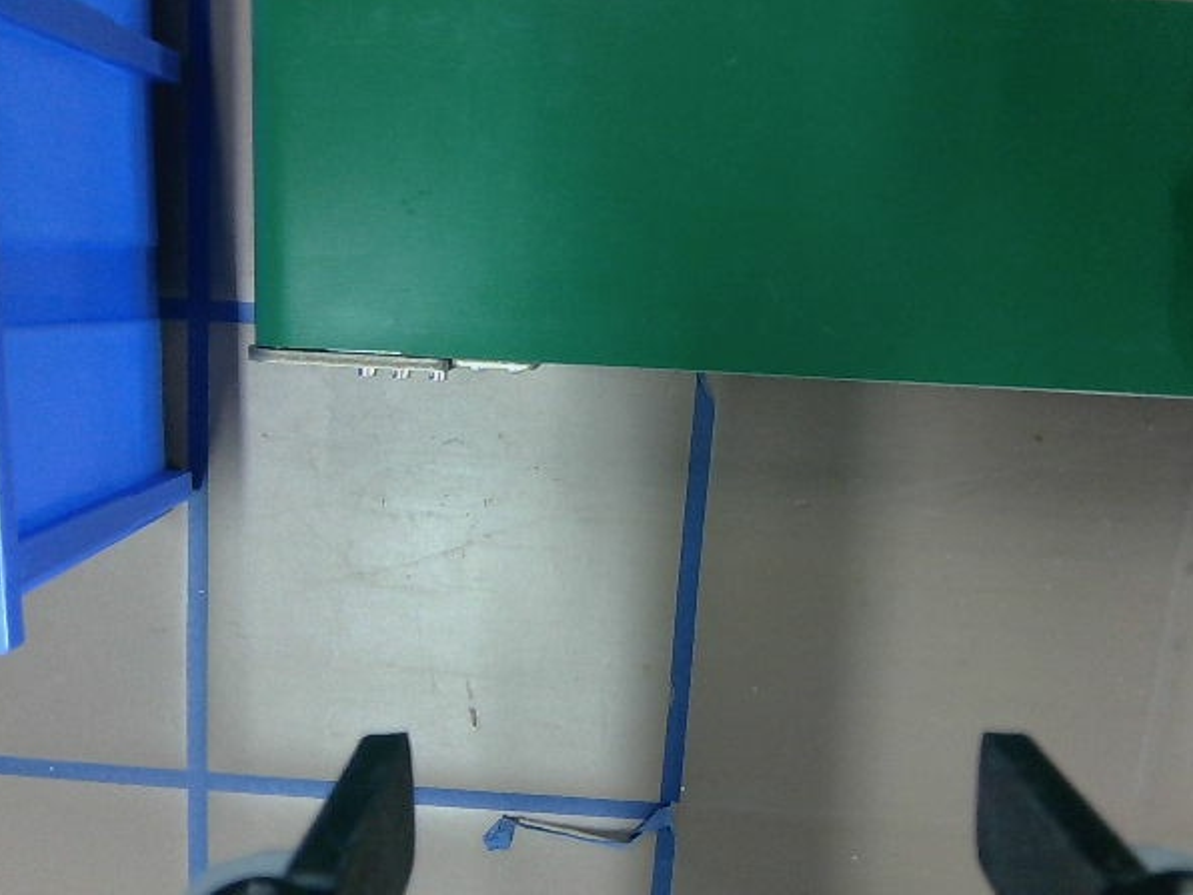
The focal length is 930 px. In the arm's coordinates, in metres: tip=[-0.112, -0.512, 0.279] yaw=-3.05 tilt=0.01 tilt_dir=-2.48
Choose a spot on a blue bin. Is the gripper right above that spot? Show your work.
Blue bin: at (77, 475)
Going straight down, the gripper lands at: (657, 473)
Error right in the picture: about -0.230 m
Error up in the picture: about 0.016 m
Picture right, in the arm's axes = (cos(yaw), sin(yaw)) = (cos(-3.05), sin(-3.05)) = (-0.996, -0.091)
Picture up, in the arm's axes = (-sin(yaw), cos(yaw)) = (0.091, -0.996)
Move = error right * picture right + error up * picture up = -0.230 * (-0.996, -0.091) + 0.016 * (0.091, -0.996) = (0.231, 0.005) m
Target = tip + move = (-0.112, -0.512) + (0.231, 0.005) = (0.119, -0.507) m
Length of the move = sqrt(0.231^2 + 0.005^2) = 0.231 m
Lined up (within 0.02 m)? 0.231 >= 0.02, so no
